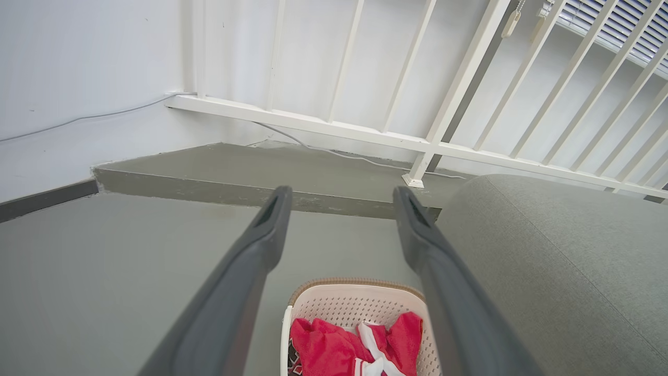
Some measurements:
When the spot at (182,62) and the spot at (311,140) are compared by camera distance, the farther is the spot at (311,140).
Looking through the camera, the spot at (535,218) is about 48.6 cm away.
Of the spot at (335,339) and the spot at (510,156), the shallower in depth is the spot at (335,339).
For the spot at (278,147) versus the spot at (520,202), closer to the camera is the spot at (520,202).
